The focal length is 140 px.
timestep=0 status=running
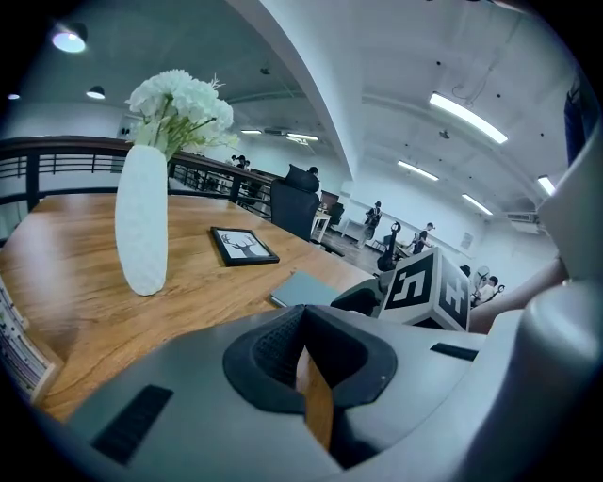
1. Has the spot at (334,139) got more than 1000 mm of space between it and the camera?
Yes.
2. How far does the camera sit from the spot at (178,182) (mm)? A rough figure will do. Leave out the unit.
3959
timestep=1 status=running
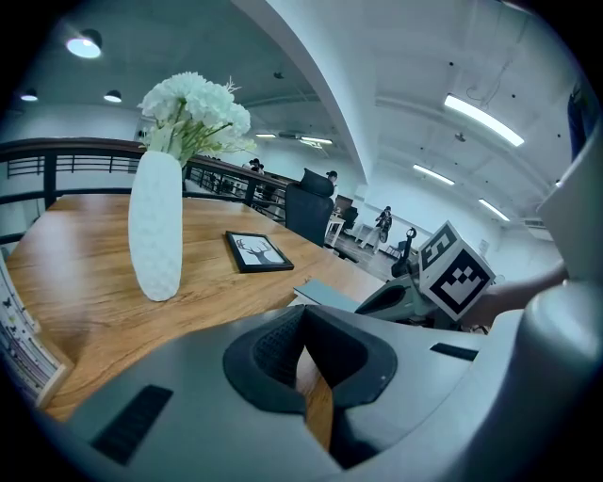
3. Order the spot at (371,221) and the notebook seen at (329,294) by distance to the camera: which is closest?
notebook seen at (329,294)
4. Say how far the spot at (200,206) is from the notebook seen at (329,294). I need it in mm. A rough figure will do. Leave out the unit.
661
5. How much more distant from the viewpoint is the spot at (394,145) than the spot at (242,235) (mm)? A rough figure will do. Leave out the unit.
2979
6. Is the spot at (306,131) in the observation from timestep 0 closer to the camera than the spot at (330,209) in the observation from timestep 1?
No.
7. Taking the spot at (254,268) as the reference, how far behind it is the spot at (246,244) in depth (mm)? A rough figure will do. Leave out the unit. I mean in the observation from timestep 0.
79
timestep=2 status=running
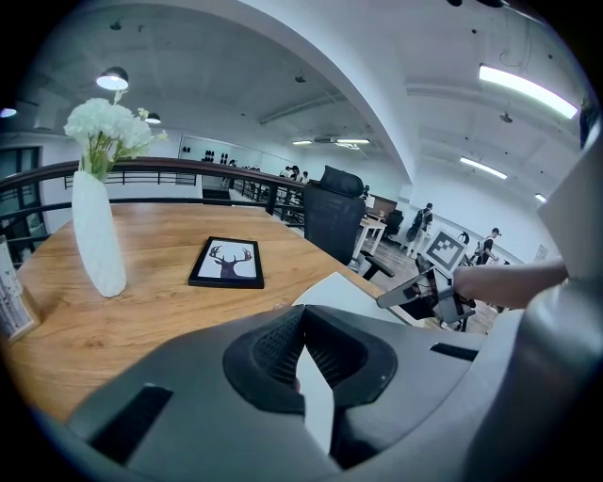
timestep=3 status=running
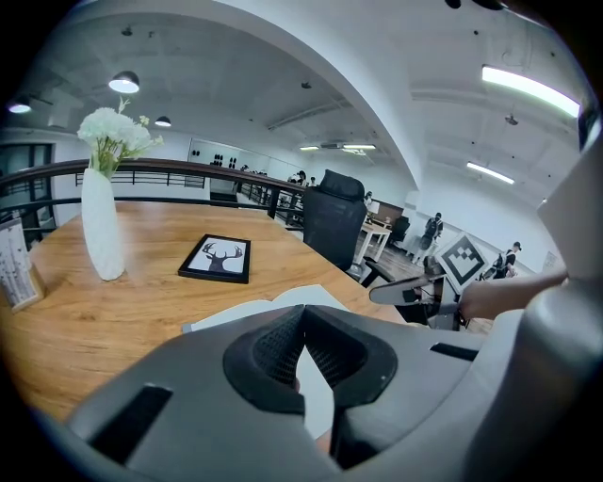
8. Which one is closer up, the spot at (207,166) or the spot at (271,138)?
spot at (207,166)
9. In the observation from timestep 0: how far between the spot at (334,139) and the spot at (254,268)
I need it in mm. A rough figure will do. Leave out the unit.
2902
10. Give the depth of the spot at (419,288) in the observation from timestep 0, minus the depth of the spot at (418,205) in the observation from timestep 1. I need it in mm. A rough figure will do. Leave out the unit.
-4105
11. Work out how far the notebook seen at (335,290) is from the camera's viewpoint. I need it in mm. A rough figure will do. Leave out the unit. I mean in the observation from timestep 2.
352
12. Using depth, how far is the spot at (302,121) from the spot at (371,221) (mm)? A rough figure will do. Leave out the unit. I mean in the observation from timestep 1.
4240
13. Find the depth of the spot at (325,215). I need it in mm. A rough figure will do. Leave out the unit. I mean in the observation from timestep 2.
931
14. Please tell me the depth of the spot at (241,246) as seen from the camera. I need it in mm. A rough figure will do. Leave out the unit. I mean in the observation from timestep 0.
395
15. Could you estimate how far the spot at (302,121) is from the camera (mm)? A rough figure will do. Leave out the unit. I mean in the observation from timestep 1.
3807
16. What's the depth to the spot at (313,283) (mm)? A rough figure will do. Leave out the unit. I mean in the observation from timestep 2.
361
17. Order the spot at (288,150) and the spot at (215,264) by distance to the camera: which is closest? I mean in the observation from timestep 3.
spot at (215,264)
